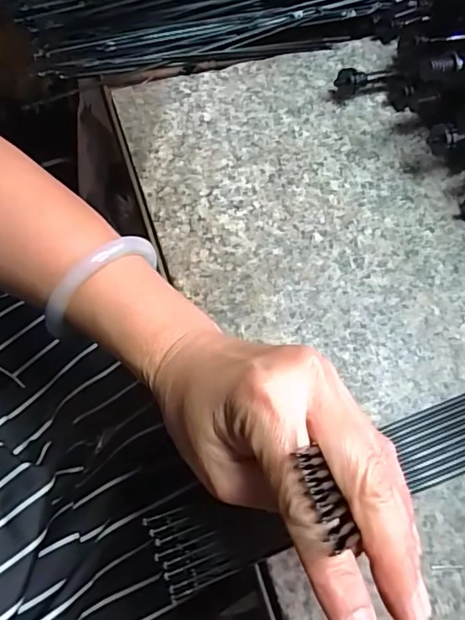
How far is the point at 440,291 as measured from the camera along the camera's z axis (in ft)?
1.07

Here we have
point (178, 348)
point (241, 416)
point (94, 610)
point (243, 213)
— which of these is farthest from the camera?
point (94, 610)

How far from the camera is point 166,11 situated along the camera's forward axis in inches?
14.96

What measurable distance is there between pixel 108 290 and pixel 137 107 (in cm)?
18.1

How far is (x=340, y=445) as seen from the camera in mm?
186

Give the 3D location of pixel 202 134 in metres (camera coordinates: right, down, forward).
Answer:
(-0.022, -0.128, 0.357)

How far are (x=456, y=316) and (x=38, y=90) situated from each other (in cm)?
130.1

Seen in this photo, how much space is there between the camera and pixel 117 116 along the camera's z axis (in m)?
0.36

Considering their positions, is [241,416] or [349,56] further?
[349,56]

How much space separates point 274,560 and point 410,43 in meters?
0.34

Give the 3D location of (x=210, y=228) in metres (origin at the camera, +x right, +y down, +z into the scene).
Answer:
(-0.014, -0.054, 0.329)

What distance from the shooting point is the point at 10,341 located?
0.41 metres

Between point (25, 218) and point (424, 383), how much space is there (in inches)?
9.33

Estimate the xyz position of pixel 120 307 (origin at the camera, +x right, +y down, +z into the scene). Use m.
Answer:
(-0.054, -0.002, 0.246)

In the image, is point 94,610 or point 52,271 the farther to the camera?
point 94,610

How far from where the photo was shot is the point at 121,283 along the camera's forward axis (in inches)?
9.87

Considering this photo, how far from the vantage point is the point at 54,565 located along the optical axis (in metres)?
0.36

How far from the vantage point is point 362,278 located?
324 mm

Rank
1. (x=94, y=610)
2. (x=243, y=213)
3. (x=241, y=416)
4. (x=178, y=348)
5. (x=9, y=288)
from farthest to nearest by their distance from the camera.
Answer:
(x=94, y=610), (x=243, y=213), (x=9, y=288), (x=178, y=348), (x=241, y=416)

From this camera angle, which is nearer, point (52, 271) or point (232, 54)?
point (52, 271)

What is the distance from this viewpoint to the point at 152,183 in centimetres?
33.6

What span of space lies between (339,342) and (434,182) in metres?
0.14

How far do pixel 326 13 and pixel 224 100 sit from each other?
12.4 cm
